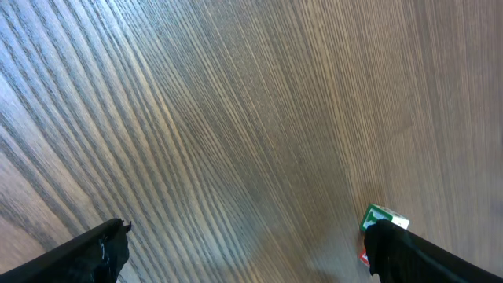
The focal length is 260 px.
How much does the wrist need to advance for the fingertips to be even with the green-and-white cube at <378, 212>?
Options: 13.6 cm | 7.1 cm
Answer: 13.6 cm
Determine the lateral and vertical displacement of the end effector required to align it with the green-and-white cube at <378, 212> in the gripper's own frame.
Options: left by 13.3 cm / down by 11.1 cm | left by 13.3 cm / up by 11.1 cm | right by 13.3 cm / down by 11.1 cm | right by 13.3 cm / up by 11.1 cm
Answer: right by 13.3 cm / down by 11.1 cm
